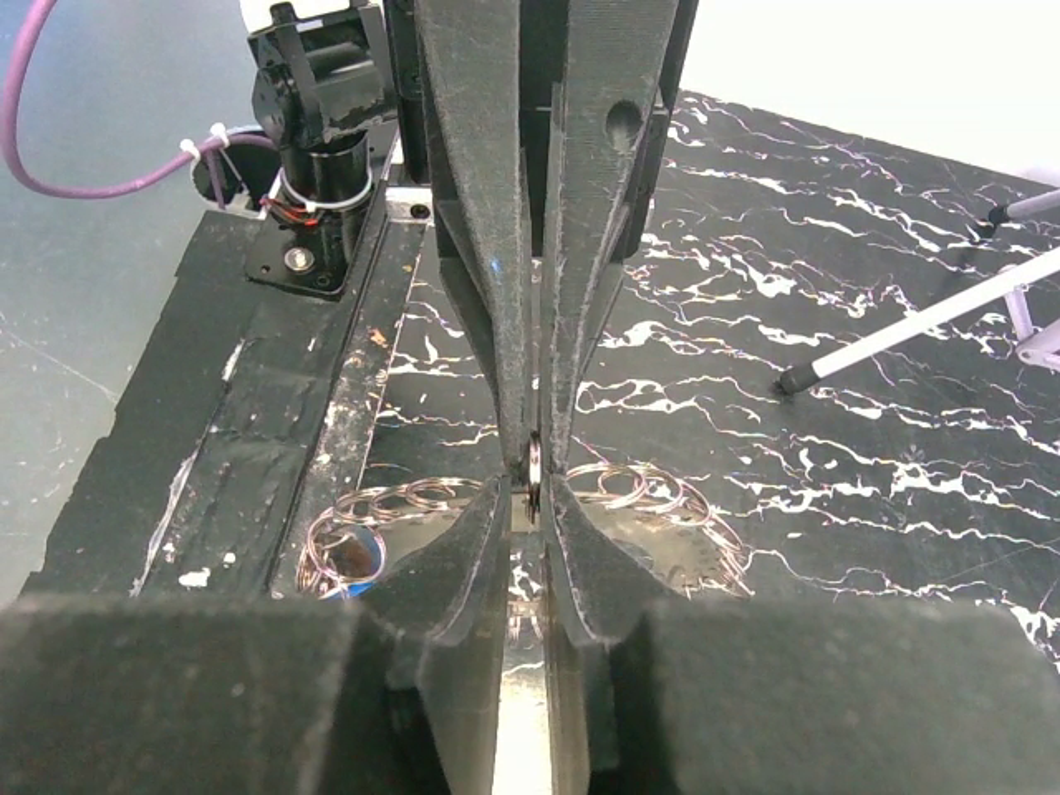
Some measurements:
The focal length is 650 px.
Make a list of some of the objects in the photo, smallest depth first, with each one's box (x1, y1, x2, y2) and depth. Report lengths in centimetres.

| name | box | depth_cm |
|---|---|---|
| white tripod leg | [777, 248, 1060, 394] | 48.2 |
| white tripod leg | [987, 189, 1060, 225] | 65.6 |

